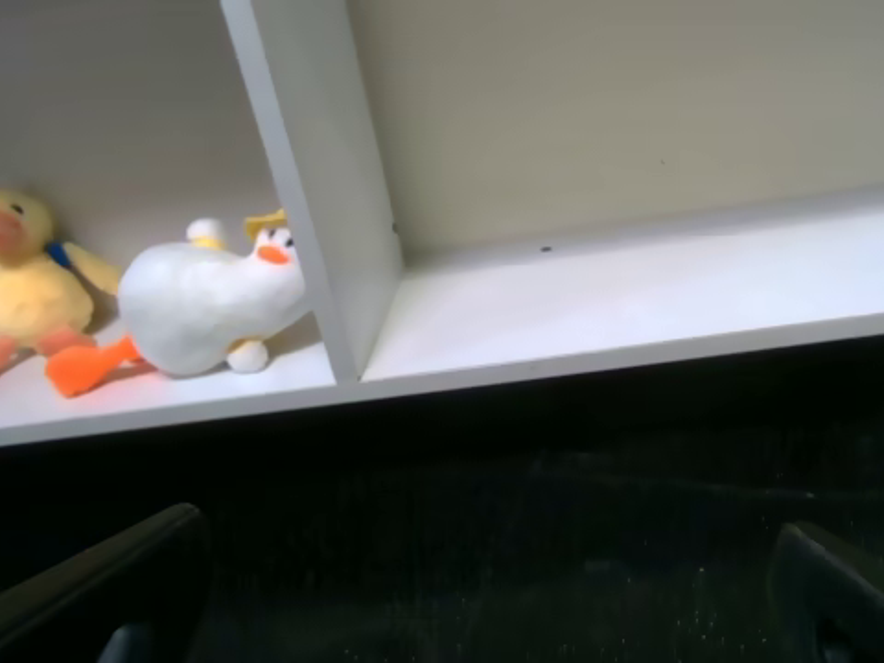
### What direction, left or right, puts the gripper in line with the yellow plush duck at [24, 284]?
A: right B: left
B

### can u tell if the white plush duck at [212, 301] is left or right of gripper
A: right B: left
B

### how far away is the white plush duck at [212, 301] from the camera in this shot
A: 63.4 centimeters B: 16.9 centimeters C: 32.7 centimeters D: 8.7 centimeters
C

### Approach-axis distance from fingertips to the yellow plush duck at [24, 284], please.
A: 28.8 centimeters B: 17.1 centimeters
A

